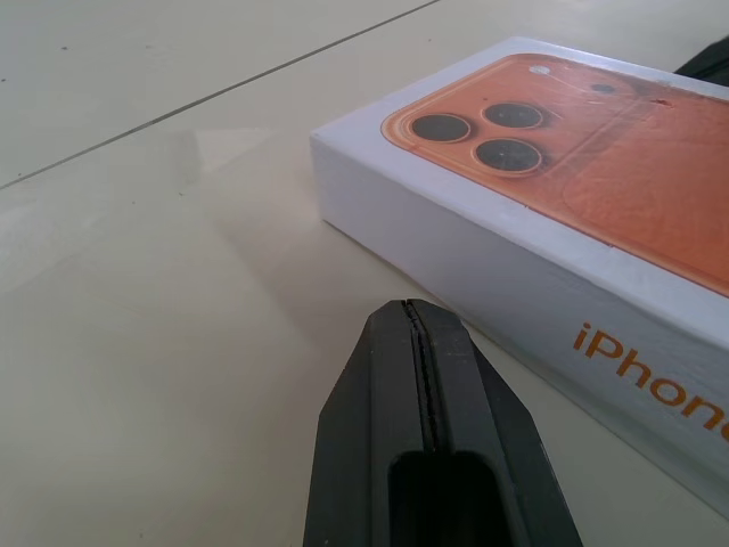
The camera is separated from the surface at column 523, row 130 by 11.4 centimetres.
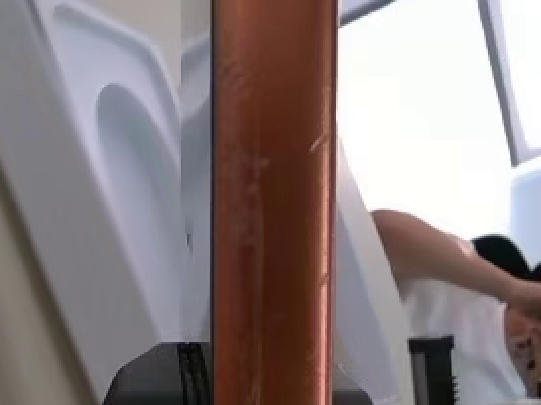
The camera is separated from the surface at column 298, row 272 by 6.1 centimetres.
